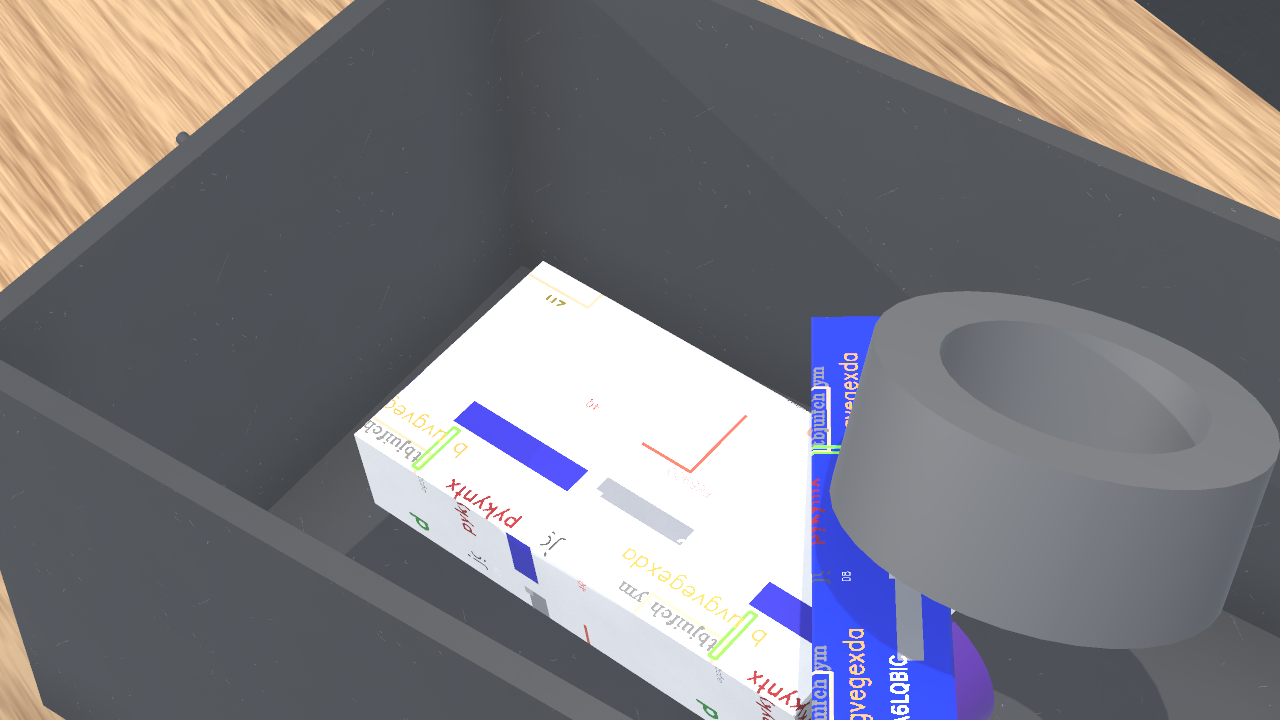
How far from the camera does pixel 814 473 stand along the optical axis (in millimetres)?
755

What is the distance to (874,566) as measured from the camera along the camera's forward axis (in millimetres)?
724

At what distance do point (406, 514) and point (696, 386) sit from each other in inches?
3.97

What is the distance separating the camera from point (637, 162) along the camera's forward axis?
0.905m

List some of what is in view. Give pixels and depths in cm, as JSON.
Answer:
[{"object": "box", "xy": [617, 492], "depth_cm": 77.2}]

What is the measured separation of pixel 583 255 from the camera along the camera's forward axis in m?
0.959

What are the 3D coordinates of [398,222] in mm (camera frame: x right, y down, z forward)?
(-84, -48, 898)

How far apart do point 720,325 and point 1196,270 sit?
21.1 cm

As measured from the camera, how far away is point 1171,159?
1.025 m

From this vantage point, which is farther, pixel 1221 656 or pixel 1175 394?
pixel 1221 656

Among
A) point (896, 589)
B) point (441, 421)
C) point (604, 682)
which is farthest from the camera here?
point (604, 682)

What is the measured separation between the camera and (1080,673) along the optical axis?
0.851 meters

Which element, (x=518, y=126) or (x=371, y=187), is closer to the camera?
(x=371, y=187)

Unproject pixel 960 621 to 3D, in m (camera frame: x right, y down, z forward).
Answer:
(0.107, 0.088, 0.866)

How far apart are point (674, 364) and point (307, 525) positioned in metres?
0.170

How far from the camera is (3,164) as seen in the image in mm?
1037

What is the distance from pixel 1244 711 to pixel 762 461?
192mm

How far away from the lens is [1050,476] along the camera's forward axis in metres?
0.651
